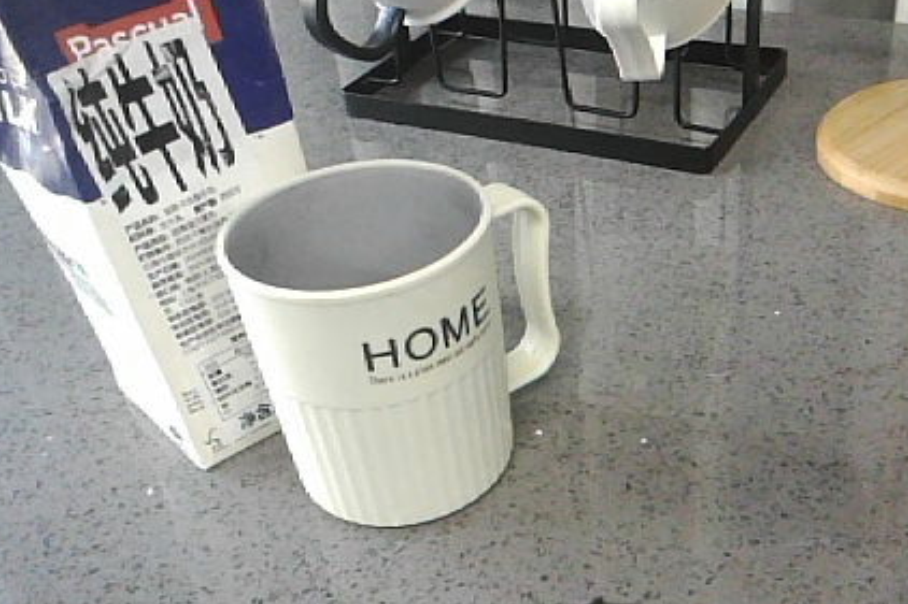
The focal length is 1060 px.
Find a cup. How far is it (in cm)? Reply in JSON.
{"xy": [362, 265], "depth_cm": 38.0}
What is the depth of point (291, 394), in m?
0.328
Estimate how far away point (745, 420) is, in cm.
38.7
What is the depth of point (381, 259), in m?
0.381
